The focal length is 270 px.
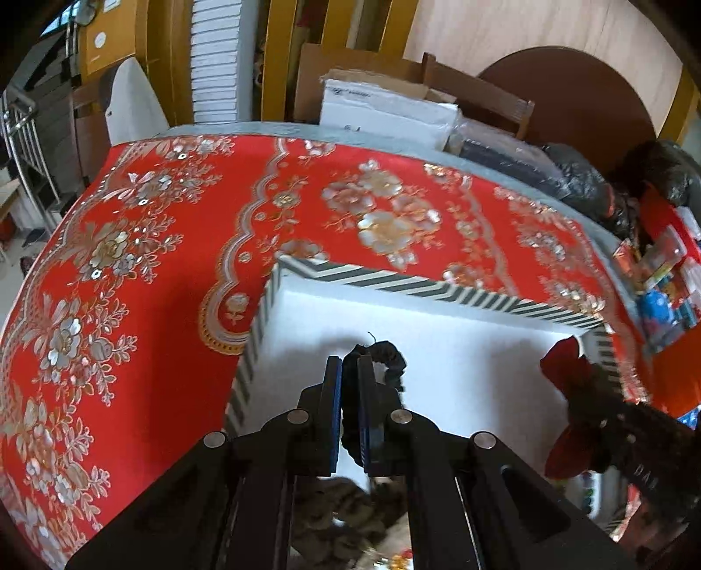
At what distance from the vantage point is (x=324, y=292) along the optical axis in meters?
0.184

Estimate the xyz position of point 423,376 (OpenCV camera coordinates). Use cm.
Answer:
(4.8, 5.4, 17.0)

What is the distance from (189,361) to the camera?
0.491 feet

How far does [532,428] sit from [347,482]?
149 millimetres

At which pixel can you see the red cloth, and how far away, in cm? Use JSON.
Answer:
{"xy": [153, 227], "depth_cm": 20.6}

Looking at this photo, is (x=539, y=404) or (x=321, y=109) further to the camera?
(x=321, y=109)

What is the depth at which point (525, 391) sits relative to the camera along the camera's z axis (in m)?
0.174

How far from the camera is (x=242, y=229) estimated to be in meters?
0.221

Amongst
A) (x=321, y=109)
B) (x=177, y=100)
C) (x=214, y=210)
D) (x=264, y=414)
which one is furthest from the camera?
(x=177, y=100)

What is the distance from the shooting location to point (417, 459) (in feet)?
0.198

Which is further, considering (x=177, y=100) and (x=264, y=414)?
(x=177, y=100)

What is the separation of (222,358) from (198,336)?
0.079 feet

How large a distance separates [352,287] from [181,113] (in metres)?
1.009

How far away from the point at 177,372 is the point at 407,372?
15.2 cm

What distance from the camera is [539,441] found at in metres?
0.151

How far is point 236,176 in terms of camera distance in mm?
266

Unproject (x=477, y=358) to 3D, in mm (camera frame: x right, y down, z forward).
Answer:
(96, 48, 184)

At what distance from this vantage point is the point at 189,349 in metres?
0.154

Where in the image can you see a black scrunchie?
(386,356)
